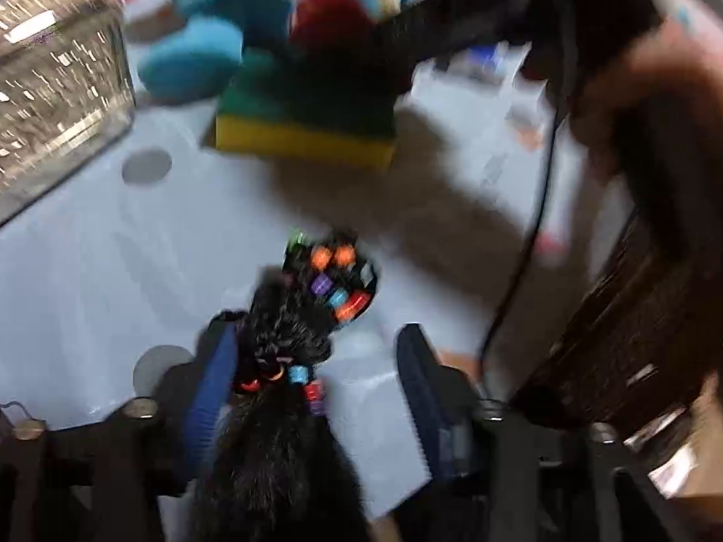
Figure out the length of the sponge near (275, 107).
Approximately 10.0 cm
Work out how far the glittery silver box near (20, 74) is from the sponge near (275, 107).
Approximately 13.8 cm
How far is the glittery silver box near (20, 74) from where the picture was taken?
Approximately 13.6 cm
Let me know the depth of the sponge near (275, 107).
Approximately 21.4 cm
